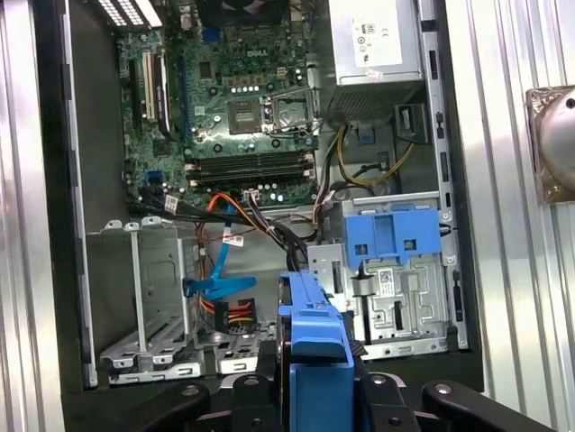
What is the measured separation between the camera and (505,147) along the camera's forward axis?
49.2 cm

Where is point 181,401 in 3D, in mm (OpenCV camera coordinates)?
(-30, 53, 101)

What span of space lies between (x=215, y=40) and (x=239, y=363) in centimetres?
39.3

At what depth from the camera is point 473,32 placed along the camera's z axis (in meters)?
0.499

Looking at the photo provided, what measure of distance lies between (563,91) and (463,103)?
13.1cm

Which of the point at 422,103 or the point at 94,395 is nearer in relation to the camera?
the point at 94,395

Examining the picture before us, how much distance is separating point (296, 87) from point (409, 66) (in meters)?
0.174

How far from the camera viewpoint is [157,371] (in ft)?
0.991

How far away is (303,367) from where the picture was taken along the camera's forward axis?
0.118m

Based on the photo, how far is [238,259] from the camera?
0.469m

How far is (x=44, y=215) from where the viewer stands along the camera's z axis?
1.541 ft

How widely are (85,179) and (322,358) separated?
0.284 m

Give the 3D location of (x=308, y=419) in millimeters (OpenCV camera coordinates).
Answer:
(7, 68, 117)

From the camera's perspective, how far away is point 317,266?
31.4 cm

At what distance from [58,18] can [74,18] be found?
0.025 meters

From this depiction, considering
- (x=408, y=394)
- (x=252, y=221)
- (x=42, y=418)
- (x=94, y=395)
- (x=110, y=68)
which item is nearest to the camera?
(x=408, y=394)

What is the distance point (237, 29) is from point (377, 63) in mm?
226

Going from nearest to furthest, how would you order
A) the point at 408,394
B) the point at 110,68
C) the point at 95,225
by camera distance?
the point at 408,394 < the point at 95,225 < the point at 110,68

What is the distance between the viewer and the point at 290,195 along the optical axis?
458mm

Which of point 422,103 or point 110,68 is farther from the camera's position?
point 110,68

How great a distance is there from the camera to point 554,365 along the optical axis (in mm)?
481

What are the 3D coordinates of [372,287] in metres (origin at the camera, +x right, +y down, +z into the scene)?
(0.075, 0.063, 0.314)

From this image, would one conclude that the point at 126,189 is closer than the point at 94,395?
No
